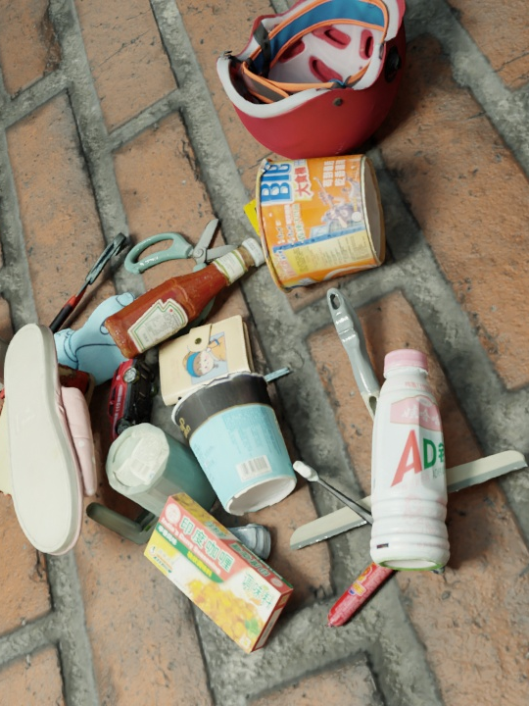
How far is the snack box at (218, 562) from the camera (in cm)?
89.4
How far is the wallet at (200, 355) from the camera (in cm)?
105.5
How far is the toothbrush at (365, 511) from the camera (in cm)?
85.2
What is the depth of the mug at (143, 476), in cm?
96.2
